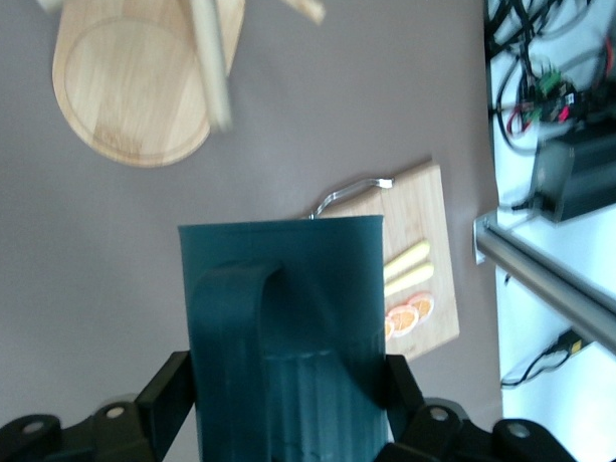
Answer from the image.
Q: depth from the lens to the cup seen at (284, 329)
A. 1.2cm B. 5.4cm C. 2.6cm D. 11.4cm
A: D. 11.4cm
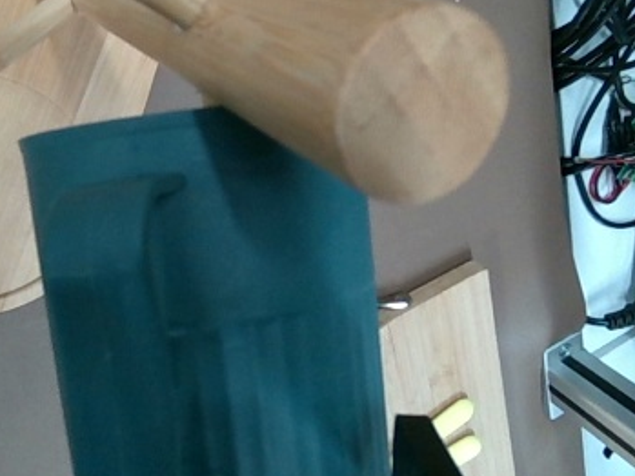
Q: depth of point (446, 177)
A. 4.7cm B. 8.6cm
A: B. 8.6cm
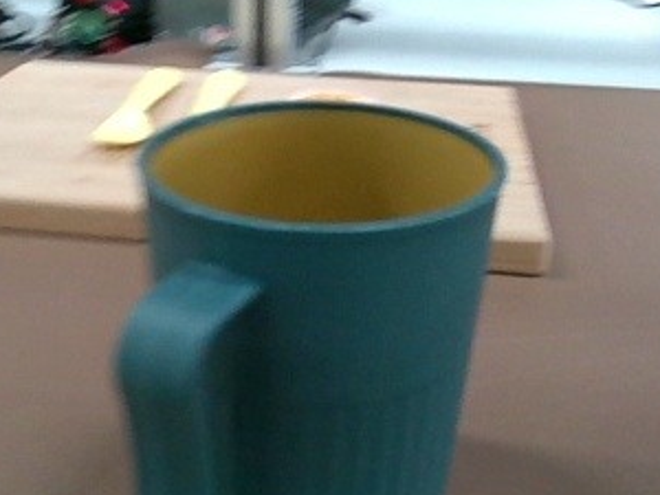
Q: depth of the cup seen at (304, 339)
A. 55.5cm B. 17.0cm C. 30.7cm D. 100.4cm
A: B. 17.0cm
